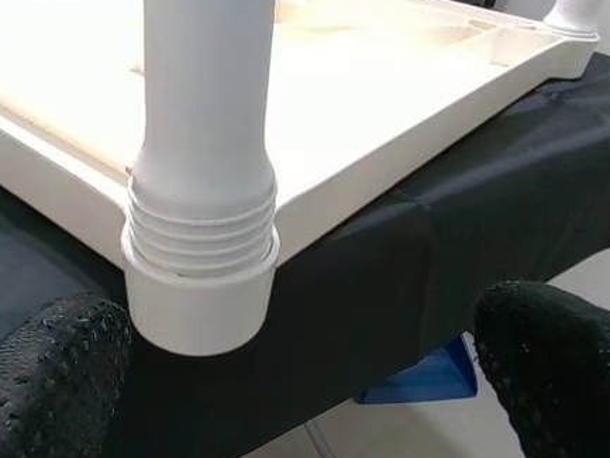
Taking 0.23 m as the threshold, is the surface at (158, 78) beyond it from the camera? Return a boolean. False
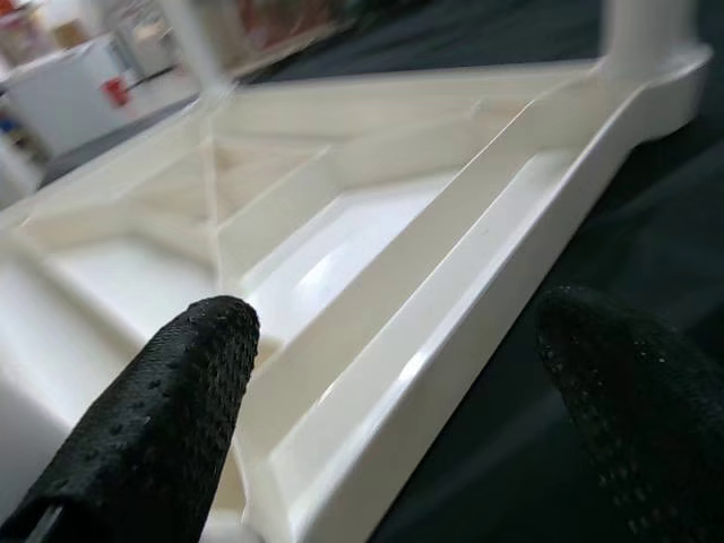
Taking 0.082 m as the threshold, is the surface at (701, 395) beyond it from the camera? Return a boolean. False
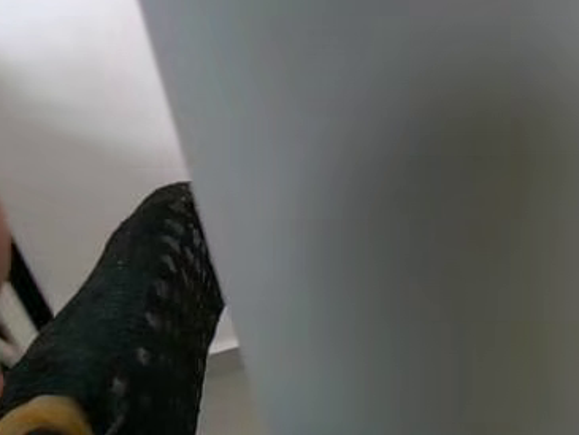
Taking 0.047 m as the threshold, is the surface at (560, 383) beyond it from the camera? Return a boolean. True
